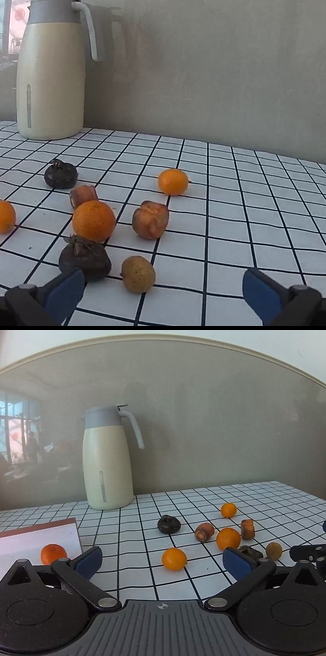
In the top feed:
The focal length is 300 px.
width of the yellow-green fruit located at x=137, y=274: 0.026 m
